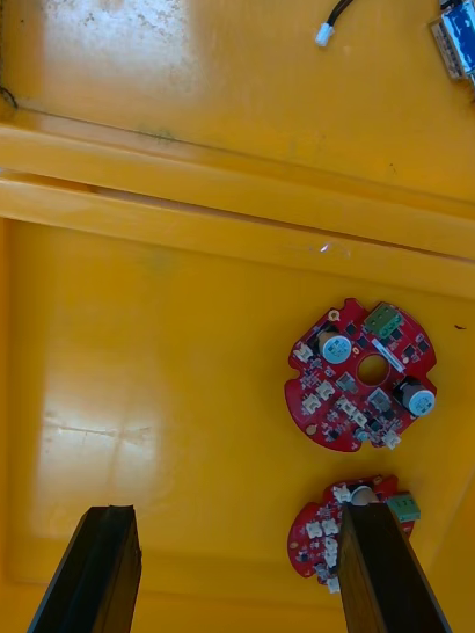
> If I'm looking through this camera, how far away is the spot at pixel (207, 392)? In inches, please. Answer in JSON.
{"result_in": 10.8}
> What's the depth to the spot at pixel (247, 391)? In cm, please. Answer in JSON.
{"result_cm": 27.4}
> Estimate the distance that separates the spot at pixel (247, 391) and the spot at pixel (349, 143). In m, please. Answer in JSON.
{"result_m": 0.149}
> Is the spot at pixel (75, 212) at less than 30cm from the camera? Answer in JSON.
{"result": true}
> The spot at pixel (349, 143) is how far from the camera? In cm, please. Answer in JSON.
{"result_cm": 22.5}
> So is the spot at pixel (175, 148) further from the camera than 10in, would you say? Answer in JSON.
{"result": false}
